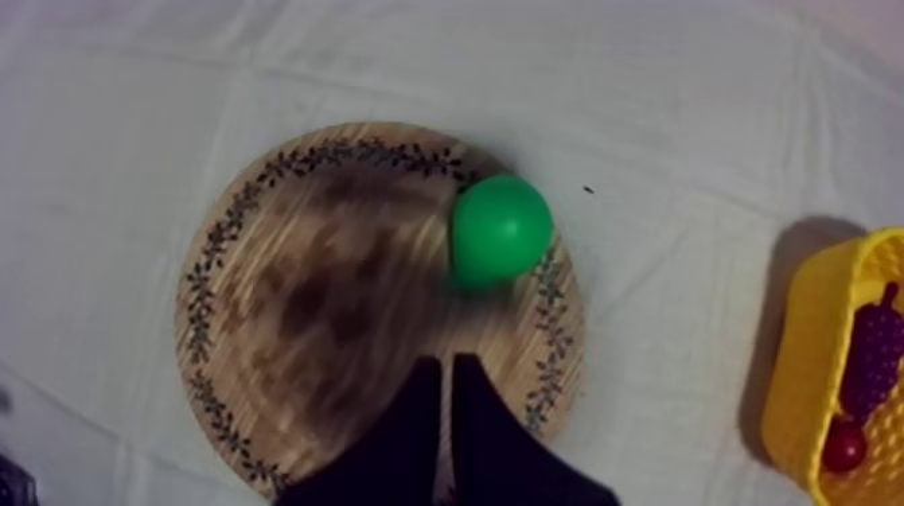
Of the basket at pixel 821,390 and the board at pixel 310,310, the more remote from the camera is the board.
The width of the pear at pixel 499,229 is 6.4 cm.
